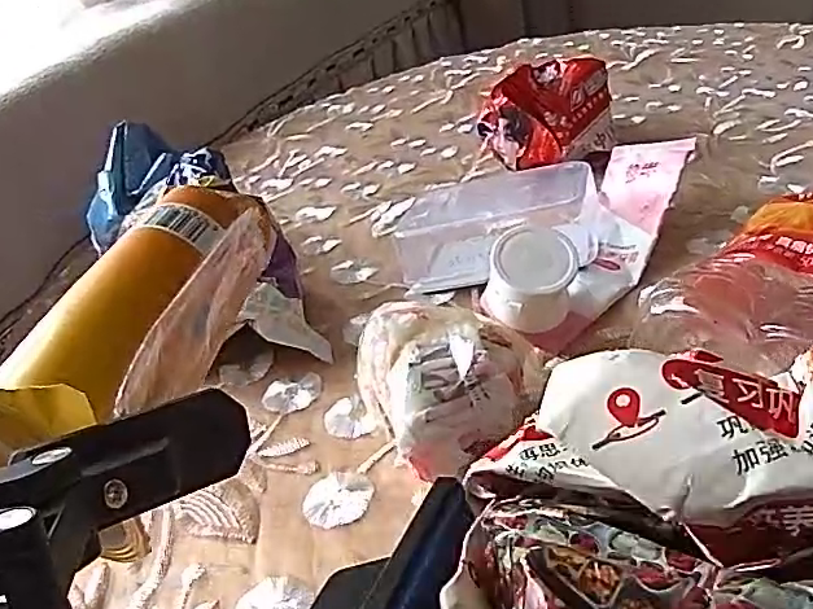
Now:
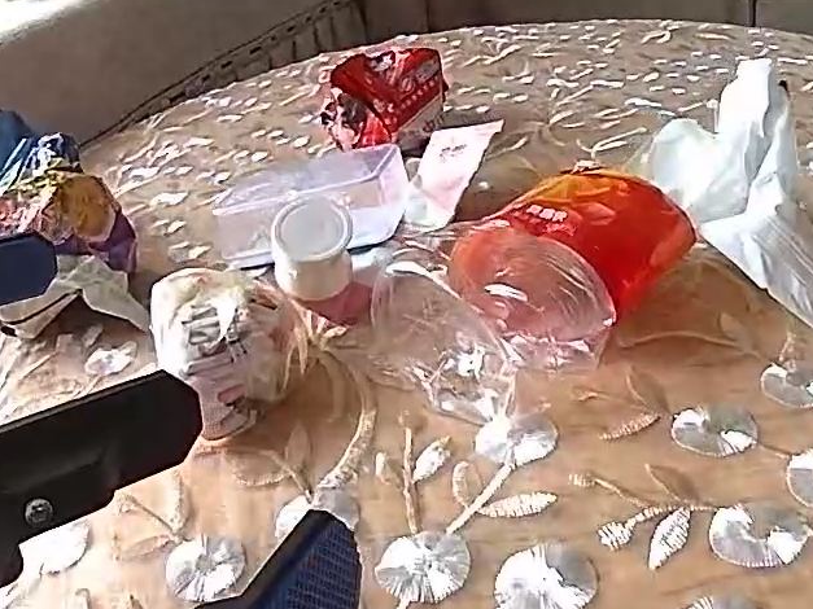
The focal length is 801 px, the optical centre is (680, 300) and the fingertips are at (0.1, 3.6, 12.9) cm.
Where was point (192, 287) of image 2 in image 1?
[413, 324]
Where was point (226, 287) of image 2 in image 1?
[452, 324]
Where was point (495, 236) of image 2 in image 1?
[752, 270]
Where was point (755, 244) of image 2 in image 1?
out of view
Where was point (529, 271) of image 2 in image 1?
[805, 310]
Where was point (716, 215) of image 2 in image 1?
out of view
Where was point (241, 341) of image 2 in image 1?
[481, 384]
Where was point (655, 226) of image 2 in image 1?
out of view
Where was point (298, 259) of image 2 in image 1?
[524, 292]
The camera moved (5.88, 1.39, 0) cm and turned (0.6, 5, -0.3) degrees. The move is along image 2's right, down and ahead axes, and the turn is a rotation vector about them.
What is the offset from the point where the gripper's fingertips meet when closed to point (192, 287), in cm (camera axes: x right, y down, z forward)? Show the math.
Same point in image 1: (413, 324)
Lens distortion: too large to triangulate
Depth by eye ≈ 22.8 cm
Right of the camera ≈ -16.1 cm
Down from the camera ≈ -0.4 cm
Offset = (right, down, depth) - fingertips = (-16.1, -0.4, 22.8) - (0.1, 3.6, 12.9) = (-16.2, -4.0, 9.9) cm
Is that point where the fingertips would close? no
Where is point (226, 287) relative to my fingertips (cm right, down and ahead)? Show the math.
Same point in image 1: (452, 324)
Lens distortion: too large to triangulate
Depth by eye ≈ 23.2 cm
Right of the camera ≈ -14.9 cm
Down from the camera ≈ -0.4 cm
Offset = (right, down, depth) - fingertips = (-14.9, -0.4, 23.2) - (0.1, 3.6, 12.9) = (-15.0, -4.0, 10.3) cm
Is that point where the fingertips would close? no
